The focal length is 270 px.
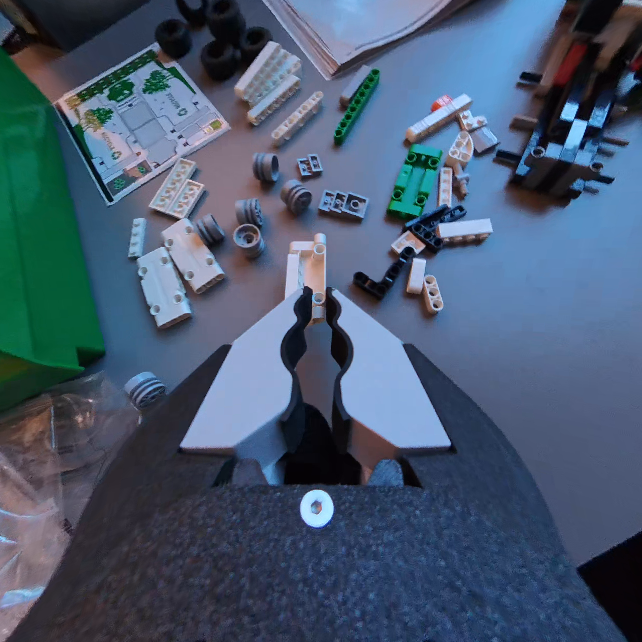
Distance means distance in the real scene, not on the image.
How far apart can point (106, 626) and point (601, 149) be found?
0.309m

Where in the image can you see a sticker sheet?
[139,118]

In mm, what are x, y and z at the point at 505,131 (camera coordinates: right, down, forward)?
(134, -137, 196)

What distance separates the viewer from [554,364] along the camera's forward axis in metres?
0.153

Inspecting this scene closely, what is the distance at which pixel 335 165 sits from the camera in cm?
20.4

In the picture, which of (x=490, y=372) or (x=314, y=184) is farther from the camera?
(x=314, y=184)

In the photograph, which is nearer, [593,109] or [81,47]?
[593,109]

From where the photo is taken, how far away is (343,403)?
0.244 feet

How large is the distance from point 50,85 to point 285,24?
23.5cm

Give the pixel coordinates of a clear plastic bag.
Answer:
[38,451]

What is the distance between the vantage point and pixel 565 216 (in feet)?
0.572

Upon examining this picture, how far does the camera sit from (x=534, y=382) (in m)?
0.152

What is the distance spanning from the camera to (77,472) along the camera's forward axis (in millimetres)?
157

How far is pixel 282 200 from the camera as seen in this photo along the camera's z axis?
18.9 cm

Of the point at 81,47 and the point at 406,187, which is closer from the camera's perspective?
the point at 406,187

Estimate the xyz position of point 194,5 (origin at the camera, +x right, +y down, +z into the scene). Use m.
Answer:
(-0.120, -0.299, 0.255)

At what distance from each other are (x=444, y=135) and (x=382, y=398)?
215mm

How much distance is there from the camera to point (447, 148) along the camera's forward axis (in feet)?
0.648

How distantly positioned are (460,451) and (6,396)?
0.215m
